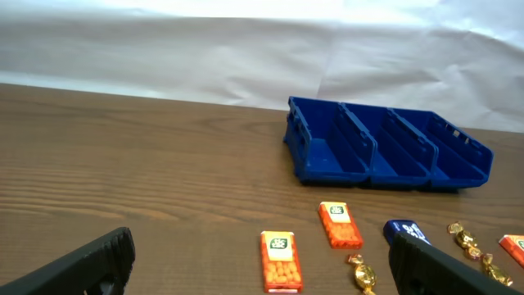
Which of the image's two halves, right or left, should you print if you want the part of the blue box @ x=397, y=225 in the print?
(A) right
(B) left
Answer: (A)
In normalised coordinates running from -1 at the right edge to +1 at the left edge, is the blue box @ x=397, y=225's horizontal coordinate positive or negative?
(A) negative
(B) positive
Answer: (A)
